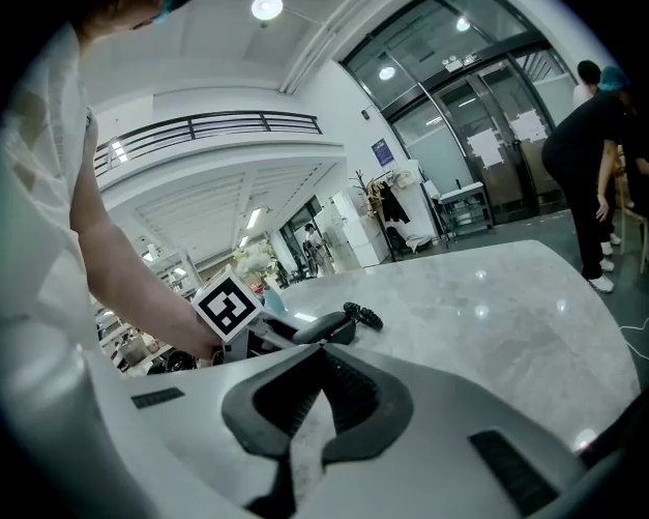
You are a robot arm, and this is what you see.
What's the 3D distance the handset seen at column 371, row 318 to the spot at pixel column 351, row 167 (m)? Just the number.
3.15
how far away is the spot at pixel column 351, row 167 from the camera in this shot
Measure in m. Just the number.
2.75
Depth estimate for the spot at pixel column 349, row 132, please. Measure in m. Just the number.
2.44
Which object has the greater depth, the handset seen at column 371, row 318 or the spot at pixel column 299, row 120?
spot at pixel column 299, row 120
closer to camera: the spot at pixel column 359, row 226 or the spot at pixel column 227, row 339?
spot at pixel column 227, row 339
